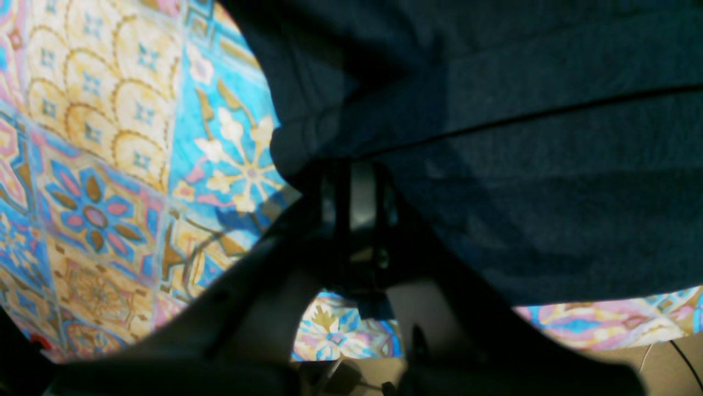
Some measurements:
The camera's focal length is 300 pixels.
Range to point (356,27)?
=> around 4.1 inches
So how far away from us is point (491,199) in this picture?
=> around 4.9 inches
Do you think point (38,163) or point (267,193) is closer to the camera?
=> point (267,193)
Tell me the distance between point (531,146) and point (491,199).
=> around 1.0 inches
At what distance from the camera does point (22,62) appear?
=> around 6.0 inches
Tell me if point (531,146) is farther away than point (204,190).
=> no
I'm wondering how far point (267,193) is from point (38,163).
=> around 6.1 inches
